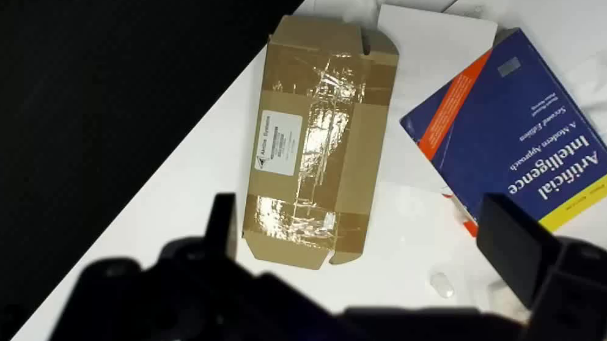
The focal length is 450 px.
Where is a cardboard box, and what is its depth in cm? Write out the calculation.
Position in the image: (318, 145)
Edges: (294, 267), (339, 20)
Apparent size = √((339 - 294)² + (267 - 20)²) = 251 px
Real size ≈ 31.1 cm
Distance = focal length · real size / apparent size = 450 · 31.1 / 251 = 55.8 cm
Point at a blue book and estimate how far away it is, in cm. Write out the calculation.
Position in the image: (513, 115)
Edges: (459, 74), (567, 222)
Apparent size = √((567 - 459)² + (222 - 74)²) = 183 px
Real size ≈ 24.0 cm
Distance = focal length · real size / apparent size = 450 · 24.0 / 183 = 59.0 cm
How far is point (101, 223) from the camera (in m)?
1.41
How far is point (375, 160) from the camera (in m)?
0.53
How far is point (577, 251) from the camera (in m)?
0.12
